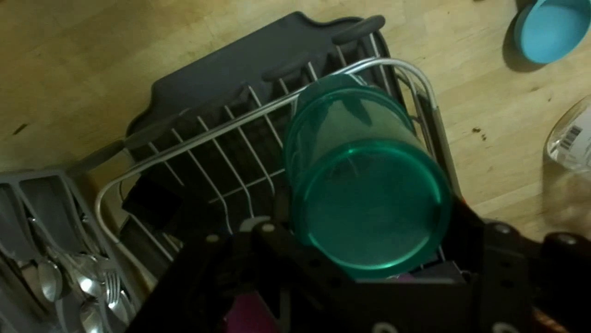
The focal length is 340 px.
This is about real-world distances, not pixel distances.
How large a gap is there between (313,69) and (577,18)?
10.94 inches

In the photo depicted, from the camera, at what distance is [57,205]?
1.374 feet

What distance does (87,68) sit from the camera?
0.363 meters

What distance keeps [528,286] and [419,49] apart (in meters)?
0.342

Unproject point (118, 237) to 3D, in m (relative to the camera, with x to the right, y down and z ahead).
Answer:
(-0.175, 0.068, 0.330)

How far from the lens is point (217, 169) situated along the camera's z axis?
383 millimetres

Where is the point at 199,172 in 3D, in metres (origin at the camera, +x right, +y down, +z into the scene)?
(-0.112, 0.005, 0.383)

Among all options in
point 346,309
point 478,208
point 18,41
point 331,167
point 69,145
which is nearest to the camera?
point 346,309

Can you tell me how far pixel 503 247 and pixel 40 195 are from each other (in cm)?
46.7

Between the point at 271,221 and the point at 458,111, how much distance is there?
36.9 cm

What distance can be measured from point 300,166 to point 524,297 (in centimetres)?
10.7

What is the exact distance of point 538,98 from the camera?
16.27 inches

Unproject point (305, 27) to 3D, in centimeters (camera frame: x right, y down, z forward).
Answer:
(0.7, -13.8, 33.5)

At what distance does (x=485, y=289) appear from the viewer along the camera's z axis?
83mm

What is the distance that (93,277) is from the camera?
1.525 feet

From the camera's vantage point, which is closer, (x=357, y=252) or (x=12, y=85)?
(x=357, y=252)

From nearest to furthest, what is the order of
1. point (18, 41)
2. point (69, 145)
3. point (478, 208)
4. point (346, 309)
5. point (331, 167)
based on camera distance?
point (346, 309), point (331, 167), point (18, 41), point (69, 145), point (478, 208)

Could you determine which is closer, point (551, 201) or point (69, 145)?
point (69, 145)

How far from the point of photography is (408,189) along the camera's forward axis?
0.146m

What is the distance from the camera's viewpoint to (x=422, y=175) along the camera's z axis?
5.64 inches

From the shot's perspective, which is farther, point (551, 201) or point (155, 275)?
point (551, 201)

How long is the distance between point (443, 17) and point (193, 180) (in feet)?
1.068

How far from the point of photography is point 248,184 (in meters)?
0.391
